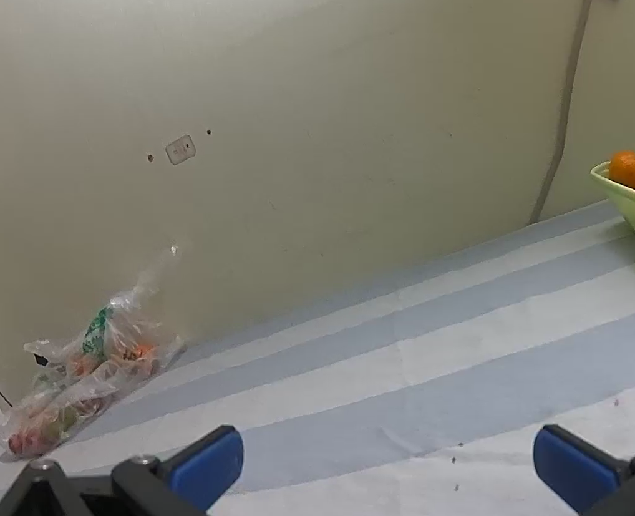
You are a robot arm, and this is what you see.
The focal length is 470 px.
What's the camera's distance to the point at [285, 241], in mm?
Roughly 517 mm from the viewpoint.

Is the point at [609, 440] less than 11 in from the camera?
yep

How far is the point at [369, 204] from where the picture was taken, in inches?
About 19.3 in.

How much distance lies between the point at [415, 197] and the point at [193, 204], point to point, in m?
Straight line: 0.248 m.

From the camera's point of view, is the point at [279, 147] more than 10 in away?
yep

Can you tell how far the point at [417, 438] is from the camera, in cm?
About 21.0 cm from the camera.

